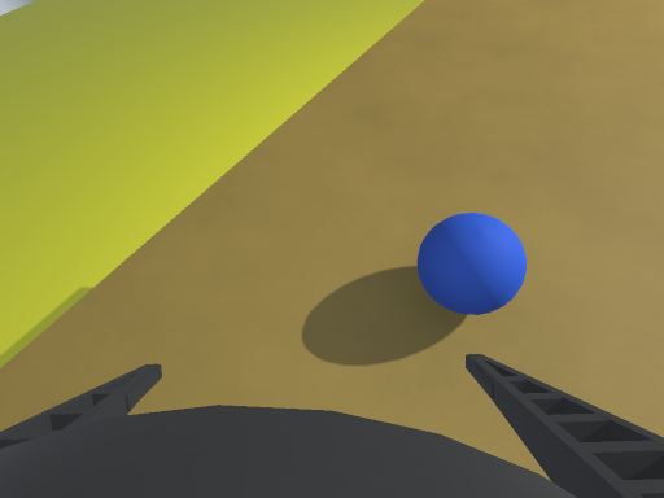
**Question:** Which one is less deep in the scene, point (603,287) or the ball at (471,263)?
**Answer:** the ball at (471,263)

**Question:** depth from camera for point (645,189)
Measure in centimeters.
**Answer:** 18.1 centimeters

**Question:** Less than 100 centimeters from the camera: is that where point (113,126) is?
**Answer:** no

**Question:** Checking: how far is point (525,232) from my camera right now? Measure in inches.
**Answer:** 6.7 inches

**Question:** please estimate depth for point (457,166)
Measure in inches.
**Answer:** 7.9 inches

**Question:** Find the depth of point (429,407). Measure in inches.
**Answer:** 5.1 inches

